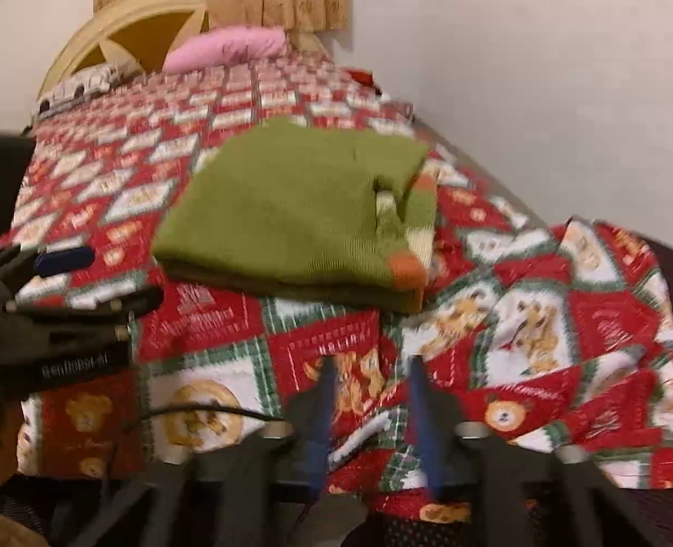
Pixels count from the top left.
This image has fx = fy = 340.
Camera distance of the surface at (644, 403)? 11 centimeters
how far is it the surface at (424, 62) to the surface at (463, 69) 40 centimeters
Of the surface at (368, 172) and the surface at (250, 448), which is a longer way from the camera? the surface at (368, 172)
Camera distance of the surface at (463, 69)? 132 centimeters
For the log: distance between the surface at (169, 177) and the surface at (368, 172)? 29 centimeters
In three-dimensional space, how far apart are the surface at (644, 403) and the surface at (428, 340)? 14 centimeters
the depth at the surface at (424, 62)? 162 centimeters
